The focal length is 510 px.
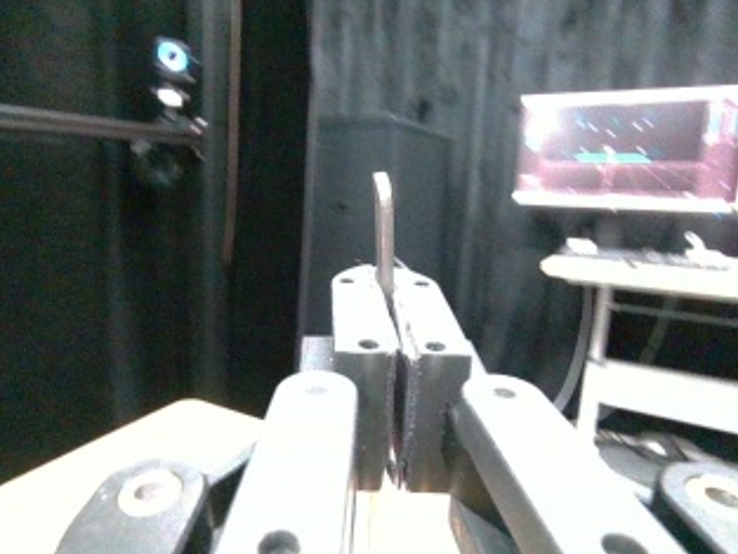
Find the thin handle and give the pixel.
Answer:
(383, 234)

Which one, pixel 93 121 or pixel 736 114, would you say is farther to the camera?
pixel 736 114

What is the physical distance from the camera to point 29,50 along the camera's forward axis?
3.570 feet

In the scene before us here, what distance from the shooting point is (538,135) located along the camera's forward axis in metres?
1.737

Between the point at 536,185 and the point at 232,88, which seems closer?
the point at 232,88

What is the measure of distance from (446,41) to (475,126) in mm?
363

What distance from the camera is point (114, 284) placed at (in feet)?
4.402

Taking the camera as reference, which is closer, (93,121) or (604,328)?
(93,121)

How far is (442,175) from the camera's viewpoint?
79.92 inches

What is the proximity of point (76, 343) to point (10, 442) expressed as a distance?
0.872ft

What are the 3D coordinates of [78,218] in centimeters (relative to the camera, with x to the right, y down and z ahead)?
(-72.6, -14.7, 123.0)

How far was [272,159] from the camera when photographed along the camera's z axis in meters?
1.466

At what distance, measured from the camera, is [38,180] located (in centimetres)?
113.0

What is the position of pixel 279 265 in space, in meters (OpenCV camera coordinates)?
(-0.268, -0.035, 1.509)

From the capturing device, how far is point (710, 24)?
1.661 meters

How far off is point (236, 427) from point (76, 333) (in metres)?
0.827

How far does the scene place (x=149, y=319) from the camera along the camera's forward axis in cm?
145.8

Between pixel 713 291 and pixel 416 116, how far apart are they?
1.322m
